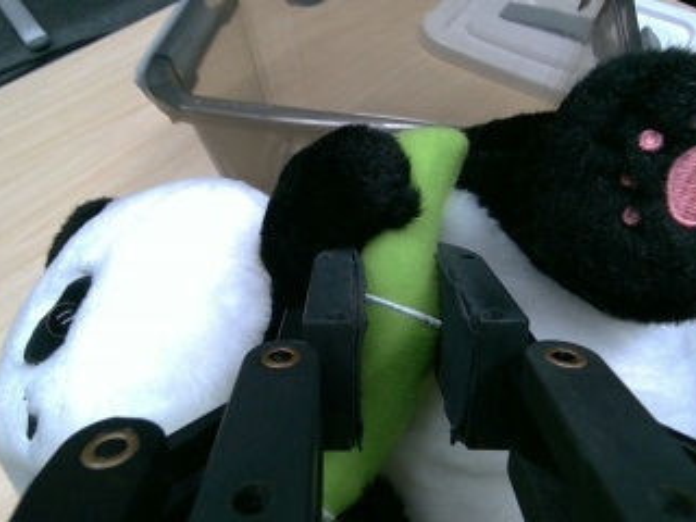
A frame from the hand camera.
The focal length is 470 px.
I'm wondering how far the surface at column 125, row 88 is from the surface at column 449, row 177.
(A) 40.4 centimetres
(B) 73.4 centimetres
(A)
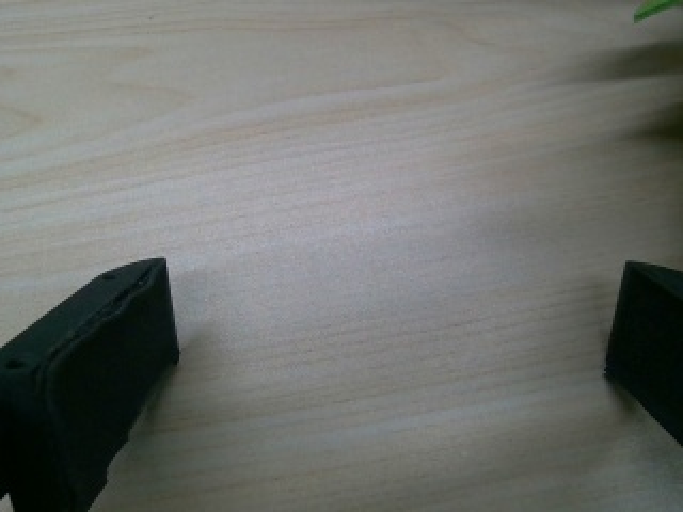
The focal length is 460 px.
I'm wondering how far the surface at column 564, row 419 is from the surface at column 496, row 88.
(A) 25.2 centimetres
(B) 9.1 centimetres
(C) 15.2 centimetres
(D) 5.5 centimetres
(B)
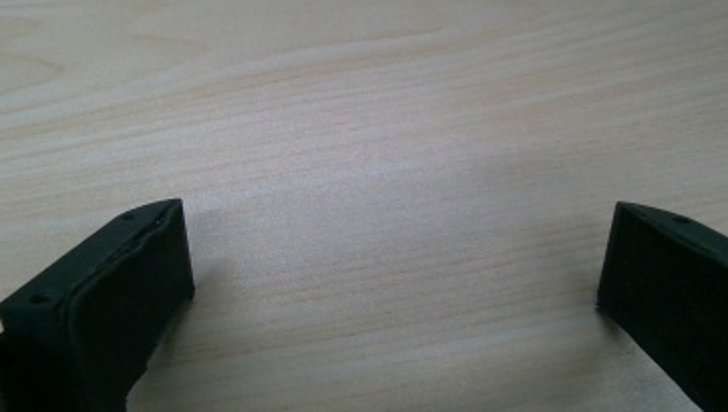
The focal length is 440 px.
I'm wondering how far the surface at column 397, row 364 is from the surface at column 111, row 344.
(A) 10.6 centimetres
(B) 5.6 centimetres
(B)
